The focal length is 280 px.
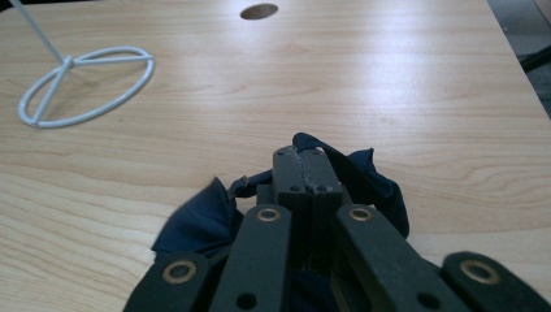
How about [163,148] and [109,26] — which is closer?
[163,148]

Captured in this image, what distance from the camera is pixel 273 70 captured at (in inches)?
10.28

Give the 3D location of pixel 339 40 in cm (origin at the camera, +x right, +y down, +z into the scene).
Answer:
(6.5, -11.4, 28.1)

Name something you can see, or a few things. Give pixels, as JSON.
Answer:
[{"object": "dark navy bow tie", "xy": [200, 225]}]

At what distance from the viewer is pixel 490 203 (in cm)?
14.7

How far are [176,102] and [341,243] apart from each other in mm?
220

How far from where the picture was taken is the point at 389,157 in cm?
17.7

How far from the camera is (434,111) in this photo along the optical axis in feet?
0.65

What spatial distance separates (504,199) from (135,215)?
21.0 cm

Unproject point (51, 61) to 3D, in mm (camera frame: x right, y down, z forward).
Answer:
(-278, -117, 349)

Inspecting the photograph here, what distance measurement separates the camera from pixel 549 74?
1.19 m

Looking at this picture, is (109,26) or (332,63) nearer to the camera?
(332,63)

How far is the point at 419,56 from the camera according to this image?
24.4cm

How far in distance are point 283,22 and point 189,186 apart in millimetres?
234

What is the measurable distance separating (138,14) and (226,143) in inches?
13.26

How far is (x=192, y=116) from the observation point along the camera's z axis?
0.763 feet

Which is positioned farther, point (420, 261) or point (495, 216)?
point (495, 216)

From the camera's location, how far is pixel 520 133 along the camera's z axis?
174 millimetres
